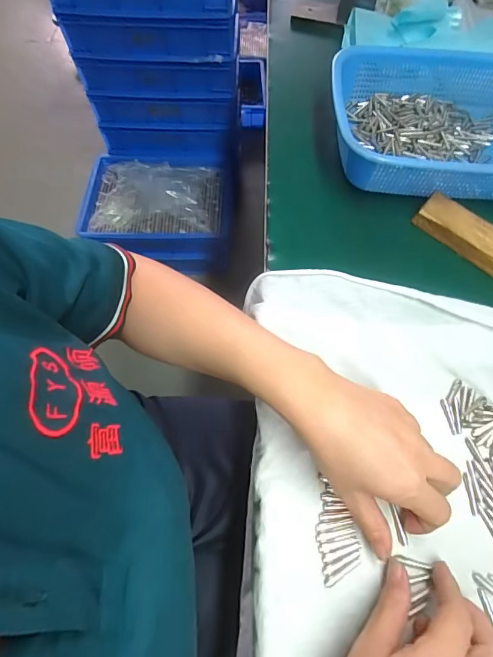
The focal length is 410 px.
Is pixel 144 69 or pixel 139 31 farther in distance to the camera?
pixel 144 69

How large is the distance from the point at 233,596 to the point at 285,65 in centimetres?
66.4

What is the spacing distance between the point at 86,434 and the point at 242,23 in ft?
6.209

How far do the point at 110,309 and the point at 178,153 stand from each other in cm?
101.3

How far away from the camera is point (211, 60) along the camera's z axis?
91.3 cm

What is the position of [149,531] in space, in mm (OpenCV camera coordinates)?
(-50, 105, 242)

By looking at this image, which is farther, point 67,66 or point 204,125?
point 67,66

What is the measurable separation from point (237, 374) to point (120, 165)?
1.075 meters

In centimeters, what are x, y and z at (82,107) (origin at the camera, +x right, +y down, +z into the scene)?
(-72.6, -98.8, 172.7)

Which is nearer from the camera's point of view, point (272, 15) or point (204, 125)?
point (272, 15)

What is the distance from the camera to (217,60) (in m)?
0.912

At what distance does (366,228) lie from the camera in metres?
0.474

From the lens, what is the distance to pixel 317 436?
0.279 meters

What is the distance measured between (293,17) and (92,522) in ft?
2.321

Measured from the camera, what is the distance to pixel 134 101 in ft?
3.384

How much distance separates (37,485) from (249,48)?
5.961 ft

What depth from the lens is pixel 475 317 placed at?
0.389 meters

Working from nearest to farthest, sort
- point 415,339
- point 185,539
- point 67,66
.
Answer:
point 185,539 < point 415,339 < point 67,66

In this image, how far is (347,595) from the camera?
313 mm

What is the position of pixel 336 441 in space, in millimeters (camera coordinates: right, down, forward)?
(59, 70, 276)

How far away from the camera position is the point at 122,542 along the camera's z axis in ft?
0.754

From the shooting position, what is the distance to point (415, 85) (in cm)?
49.3

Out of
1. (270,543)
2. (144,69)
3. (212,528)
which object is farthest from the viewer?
(144,69)
